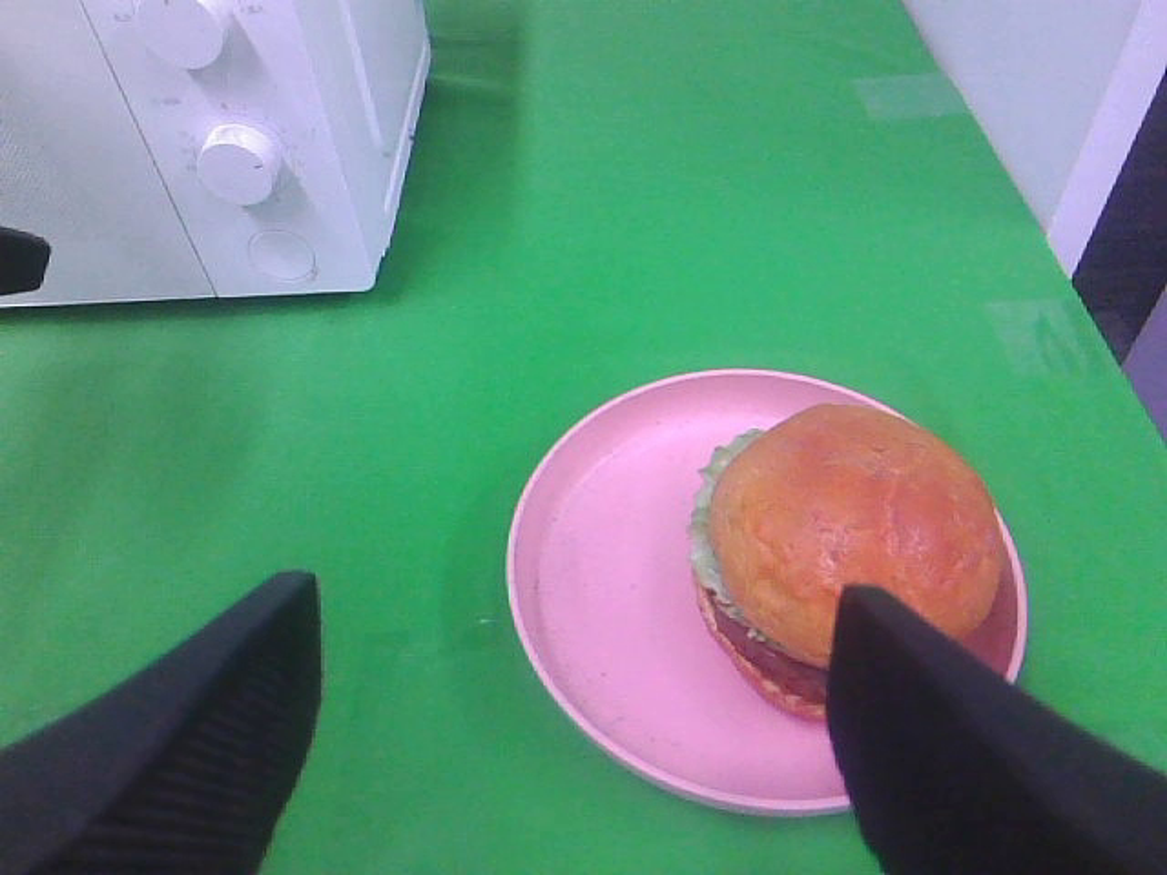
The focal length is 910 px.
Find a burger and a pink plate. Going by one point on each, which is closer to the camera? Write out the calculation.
Burger: at (848, 549), depth ≈ 30.6 cm
Pink plate: at (602, 584), depth ≈ 40.2 cm
Compare the depths: 30.6 < 40.2
Closer: burger
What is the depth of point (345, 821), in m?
0.348
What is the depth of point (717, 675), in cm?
37.3
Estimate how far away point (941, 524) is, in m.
0.310
